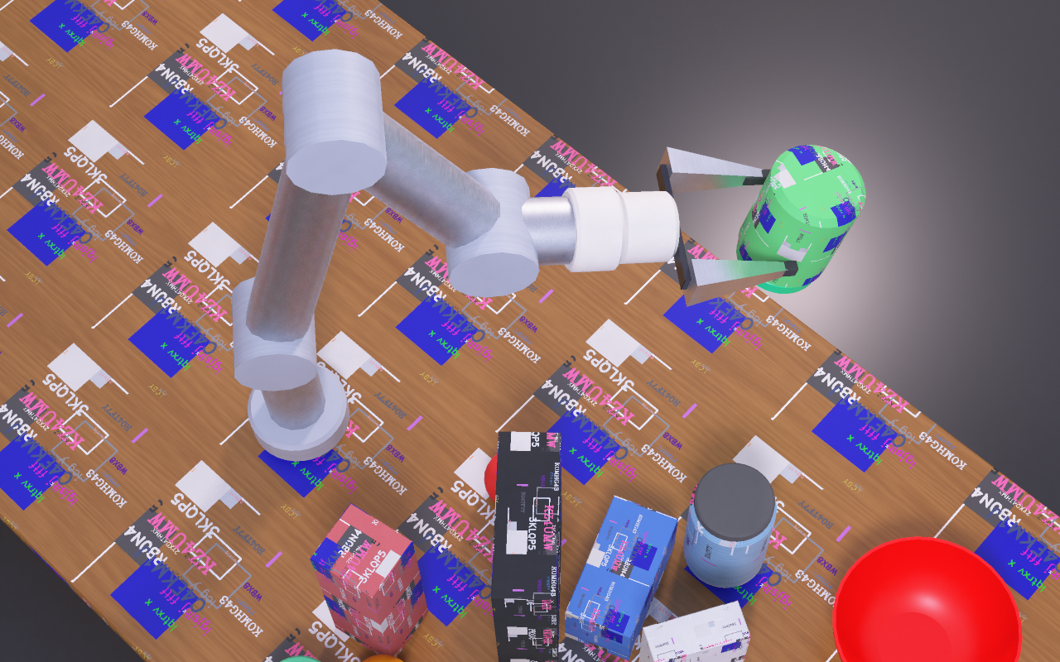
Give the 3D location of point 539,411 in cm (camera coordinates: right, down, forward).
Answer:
(1.0, 8.5, 187.9)

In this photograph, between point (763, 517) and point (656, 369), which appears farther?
point (656, 369)

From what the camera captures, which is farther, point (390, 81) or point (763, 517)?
point (390, 81)

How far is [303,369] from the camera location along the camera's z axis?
5.544ft

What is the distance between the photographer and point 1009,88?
2840 millimetres

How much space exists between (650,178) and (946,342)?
1.691ft

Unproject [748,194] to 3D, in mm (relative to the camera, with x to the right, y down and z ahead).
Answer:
(335, -209, 2759)

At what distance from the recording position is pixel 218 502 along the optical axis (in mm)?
1840

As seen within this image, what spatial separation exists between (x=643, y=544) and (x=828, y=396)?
0.943 ft

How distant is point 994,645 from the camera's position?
172.3cm

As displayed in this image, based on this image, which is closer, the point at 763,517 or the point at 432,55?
the point at 763,517

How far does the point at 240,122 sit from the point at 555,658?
29.09 inches

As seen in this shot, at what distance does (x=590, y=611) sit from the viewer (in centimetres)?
170.1

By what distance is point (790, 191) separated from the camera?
5.119 feet

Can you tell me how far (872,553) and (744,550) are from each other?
0.13 m

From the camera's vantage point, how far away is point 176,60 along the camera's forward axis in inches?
82.48

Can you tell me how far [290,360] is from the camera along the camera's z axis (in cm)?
167.0
